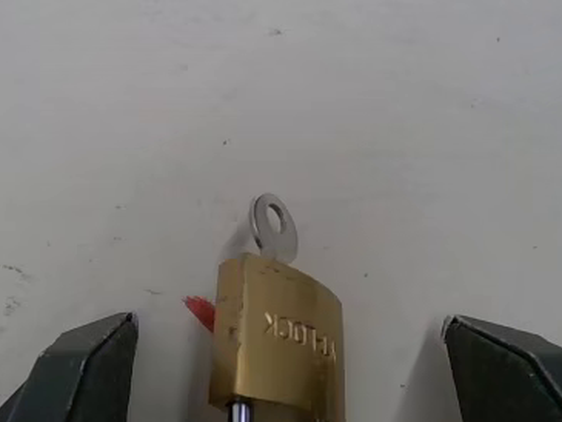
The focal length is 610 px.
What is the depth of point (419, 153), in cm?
12.4
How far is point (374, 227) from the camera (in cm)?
11.4
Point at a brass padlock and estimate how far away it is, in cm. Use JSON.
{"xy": [277, 345], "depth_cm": 9.5}
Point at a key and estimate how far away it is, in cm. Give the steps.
Pixel: (274, 224)
Endpoints: (260, 196), (285, 263)
Size in the image = sqrt((285 - 260)^2 + (263 - 196)^2) = 72 px
Real size ≈ 1.4 cm
Depth = focal length * real size / size in the image = 610 * 1.4 / 72 = 11.9 cm
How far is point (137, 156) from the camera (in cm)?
11.7
